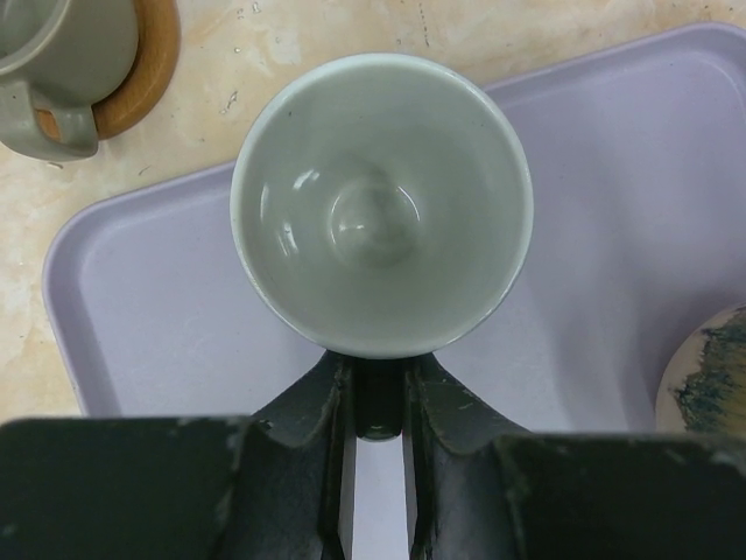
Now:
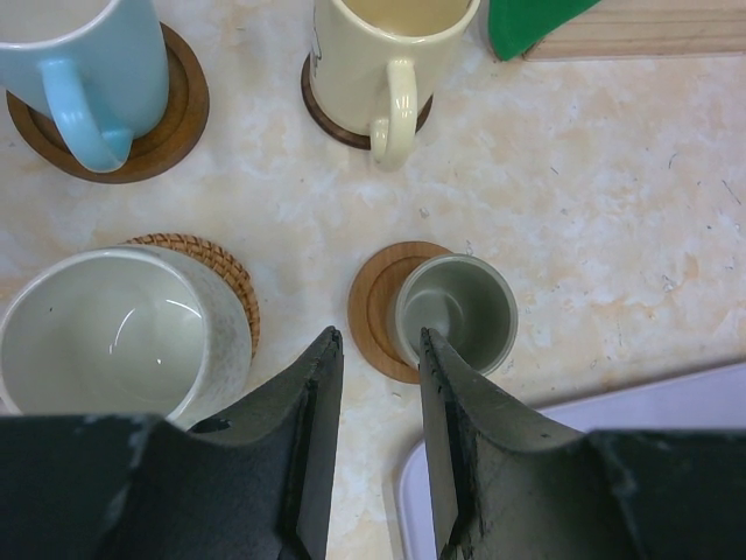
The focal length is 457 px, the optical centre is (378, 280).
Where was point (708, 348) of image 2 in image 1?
[593, 33]
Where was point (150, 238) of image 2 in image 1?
out of view
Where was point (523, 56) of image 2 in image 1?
out of view
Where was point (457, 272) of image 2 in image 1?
out of view
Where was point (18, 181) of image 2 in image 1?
out of view
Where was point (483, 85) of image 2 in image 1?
out of view
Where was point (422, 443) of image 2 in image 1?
[95, 228]
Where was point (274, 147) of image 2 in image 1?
out of view
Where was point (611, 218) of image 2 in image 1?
out of view
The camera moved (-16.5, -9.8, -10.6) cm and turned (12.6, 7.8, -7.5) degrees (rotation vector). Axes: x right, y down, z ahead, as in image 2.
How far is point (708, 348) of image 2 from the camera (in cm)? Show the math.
Match in image 1: (593, 33)
Lens distortion: small
Corrected for the turn = (593, 33) rotated by (-12.6, -7.8, 7.5) degrees = (528, 181)
Parallax in x = 528 − 708 = -180 px
Pixels from centre = 528 − 378 = 150 px
Depth = (focal length × move right − pixels from centre × move ahead) ÷ parallax = (457 × (-16.5) − 150 × (-10.6)) ÷ (-180) = (-7540.5 − (-1590)) ÷ (-180) = -5950.5 ÷ (-180) = 33.1 cm
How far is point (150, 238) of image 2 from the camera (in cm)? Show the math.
Match in image 1: out of view, so can't triangulate
Depth ≈ 26.6 cm
